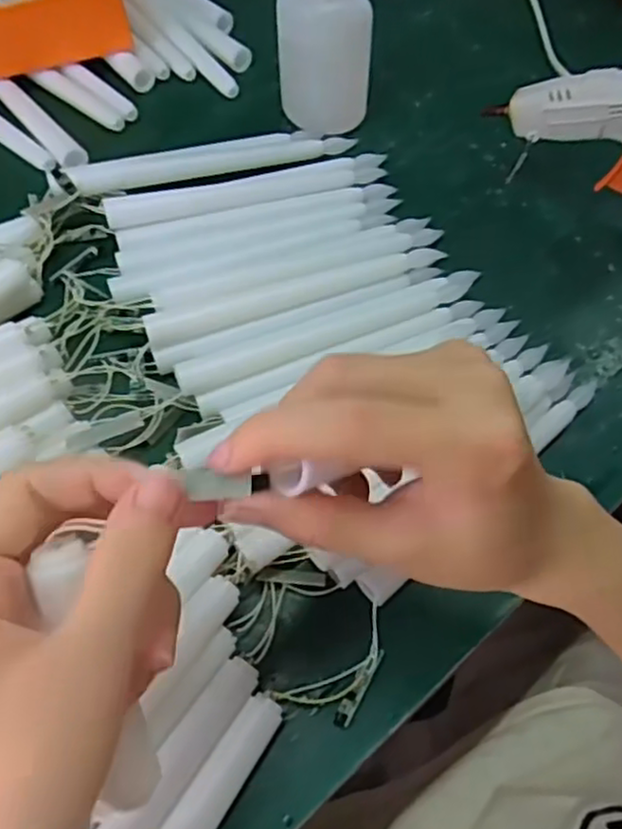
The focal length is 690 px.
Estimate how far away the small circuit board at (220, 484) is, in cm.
18.9
